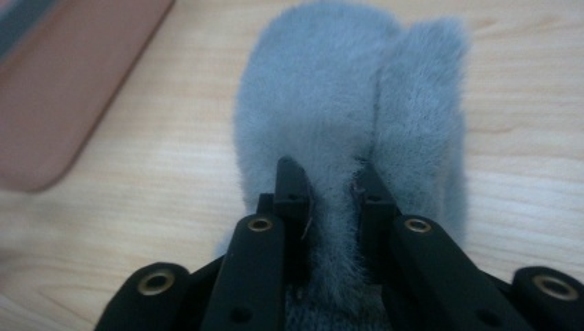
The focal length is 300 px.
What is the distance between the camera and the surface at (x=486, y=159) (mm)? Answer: 162
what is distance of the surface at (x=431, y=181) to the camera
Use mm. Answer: 101
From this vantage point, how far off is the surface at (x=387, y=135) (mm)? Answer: 108
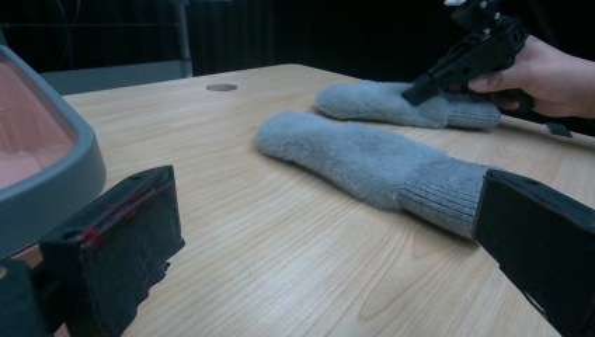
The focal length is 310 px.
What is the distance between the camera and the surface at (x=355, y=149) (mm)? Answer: 244
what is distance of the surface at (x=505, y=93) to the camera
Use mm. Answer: 368
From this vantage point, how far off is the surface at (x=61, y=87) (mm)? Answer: 1366
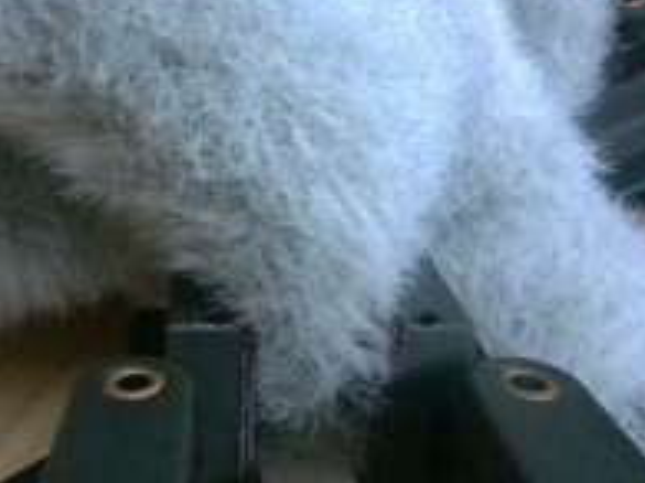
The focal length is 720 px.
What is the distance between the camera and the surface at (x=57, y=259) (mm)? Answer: 89
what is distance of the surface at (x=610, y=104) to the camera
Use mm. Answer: 130
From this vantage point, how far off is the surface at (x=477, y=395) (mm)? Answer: 74
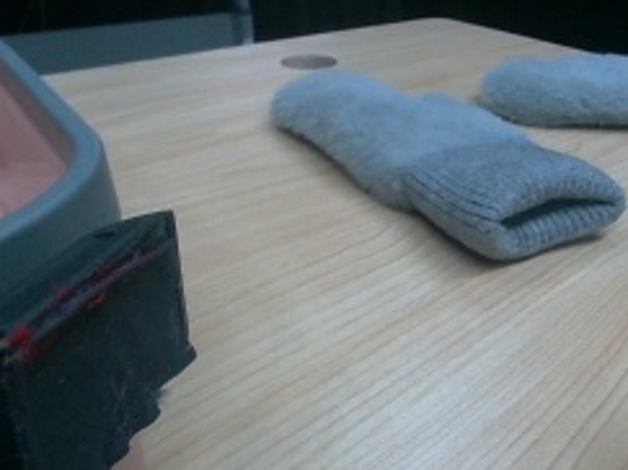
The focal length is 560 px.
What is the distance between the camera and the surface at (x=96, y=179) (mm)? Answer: 108
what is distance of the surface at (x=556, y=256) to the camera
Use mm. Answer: 227
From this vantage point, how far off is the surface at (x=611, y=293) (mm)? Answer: 205
